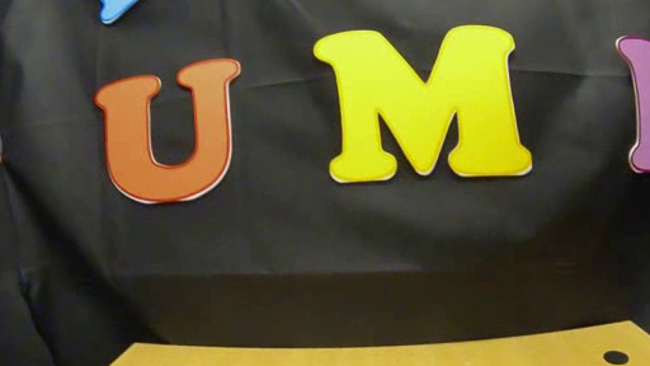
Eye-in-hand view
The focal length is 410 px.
Does the spot at pixel [108, 299] lie farther from the camera than the spot at pixel [536, 245]?
A. Yes
B. No
A.

I want to know how far the spot at pixel [512, 123] is from the camera.
A. 651 millimeters
B. 404 millimeters
A.

How far is the spot at pixel [375, 239] from me, looking through this camera?
A. 248 millimeters
B. 411 millimeters
C. 682 millimeters
D. 149 millimeters
C.

Please tell me the depth of the spot at pixel [450, 71] as seen from the camera.
A. 658 millimeters
B. 424 millimeters
A.

What depth does the camera see the spot at pixel [193, 60] at?
A. 469 millimeters
B. 715 millimeters
B.

What distance is the spot at pixel [427, 167] from the camera at?
A. 672 millimeters
B. 1431 millimeters
A.

how far away is the spot at pixel [512, 123] from the spot at pixel [450, 71]
A. 144 millimeters
B. 677 millimeters
C. 312 millimeters
D. 66 millimeters
A.

